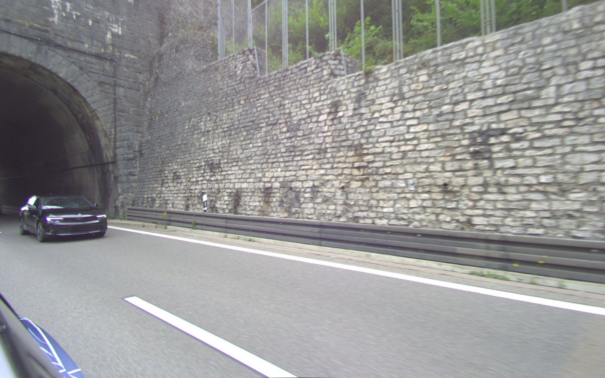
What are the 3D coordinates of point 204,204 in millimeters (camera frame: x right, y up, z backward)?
(-3723, -658, -12535)

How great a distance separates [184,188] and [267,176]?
5.16 metres

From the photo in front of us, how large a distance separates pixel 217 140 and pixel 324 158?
5637 mm

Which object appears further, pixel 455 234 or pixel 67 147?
pixel 67 147

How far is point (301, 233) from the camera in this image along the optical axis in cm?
848

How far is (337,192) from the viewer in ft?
28.0

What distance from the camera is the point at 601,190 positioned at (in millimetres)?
5108

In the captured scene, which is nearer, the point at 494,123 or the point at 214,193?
the point at 494,123

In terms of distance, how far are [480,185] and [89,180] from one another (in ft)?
69.0

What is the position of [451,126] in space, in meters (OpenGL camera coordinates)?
(3.35, 1.31, -6.87)

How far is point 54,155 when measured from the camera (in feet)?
74.1

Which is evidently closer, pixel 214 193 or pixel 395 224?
pixel 395 224

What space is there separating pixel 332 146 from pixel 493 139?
3.94 meters

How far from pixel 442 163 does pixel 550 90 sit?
2242 mm

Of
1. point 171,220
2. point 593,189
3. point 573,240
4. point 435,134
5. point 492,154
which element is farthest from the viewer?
point 171,220

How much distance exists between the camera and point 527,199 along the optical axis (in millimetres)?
5785

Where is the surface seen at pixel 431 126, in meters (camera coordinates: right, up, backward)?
(3.04, 1.36, -7.17)

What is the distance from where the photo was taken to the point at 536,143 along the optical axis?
5823 millimetres

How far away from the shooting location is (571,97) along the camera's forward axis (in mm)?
5618

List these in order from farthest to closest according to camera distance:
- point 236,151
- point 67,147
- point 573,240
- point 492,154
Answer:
point 67,147
point 236,151
point 492,154
point 573,240

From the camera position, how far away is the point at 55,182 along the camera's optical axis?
936 inches

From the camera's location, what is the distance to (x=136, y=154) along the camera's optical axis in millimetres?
17325

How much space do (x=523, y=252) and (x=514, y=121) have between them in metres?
2.50
